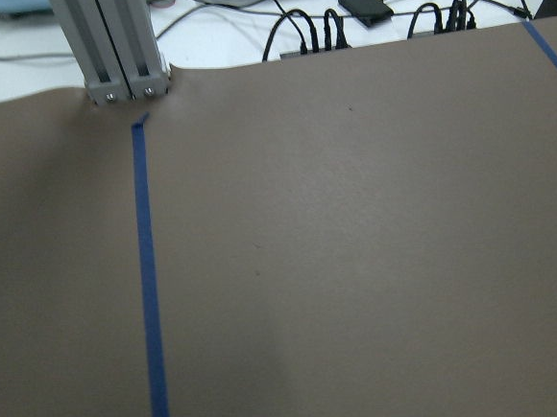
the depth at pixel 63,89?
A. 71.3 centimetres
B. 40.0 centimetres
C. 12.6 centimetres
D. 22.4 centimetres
B. 40.0 centimetres
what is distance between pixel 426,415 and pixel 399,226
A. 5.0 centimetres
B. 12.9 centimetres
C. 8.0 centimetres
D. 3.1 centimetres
B. 12.9 centimetres
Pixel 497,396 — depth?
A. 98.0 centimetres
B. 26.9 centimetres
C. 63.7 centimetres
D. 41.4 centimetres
B. 26.9 centimetres
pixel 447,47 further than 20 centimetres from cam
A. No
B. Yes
B. Yes
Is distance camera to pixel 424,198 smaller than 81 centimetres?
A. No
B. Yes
B. Yes
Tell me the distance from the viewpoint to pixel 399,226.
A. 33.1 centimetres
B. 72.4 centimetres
A. 33.1 centimetres
